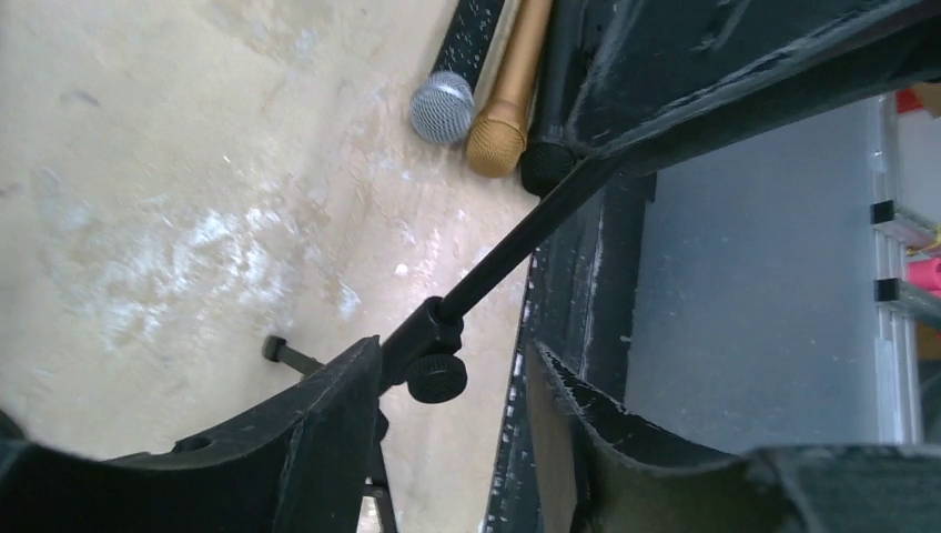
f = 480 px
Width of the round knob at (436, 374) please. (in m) It's about 0.021 m across.
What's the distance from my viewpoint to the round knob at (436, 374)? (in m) Estimated at 0.167 m.
